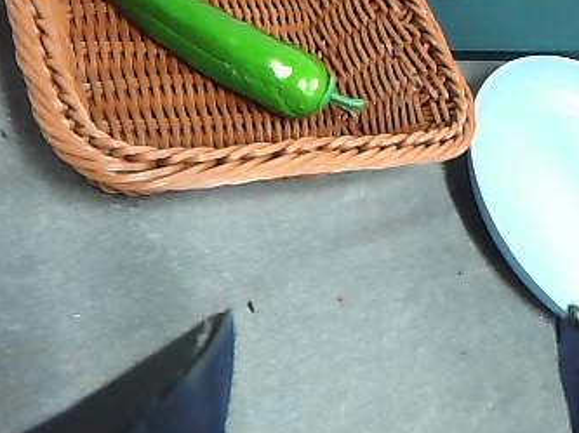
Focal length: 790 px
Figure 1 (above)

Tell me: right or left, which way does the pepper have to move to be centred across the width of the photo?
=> Right
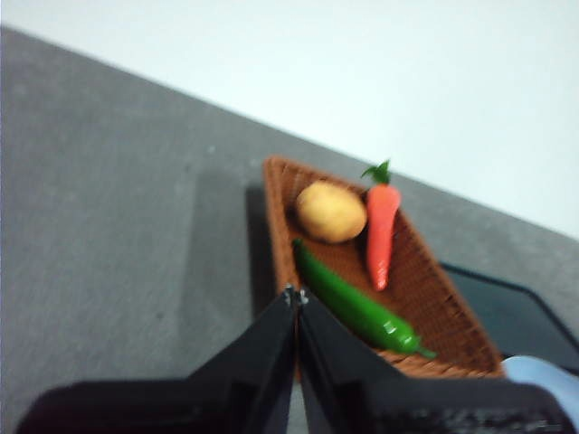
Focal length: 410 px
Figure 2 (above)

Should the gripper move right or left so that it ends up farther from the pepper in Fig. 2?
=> Left
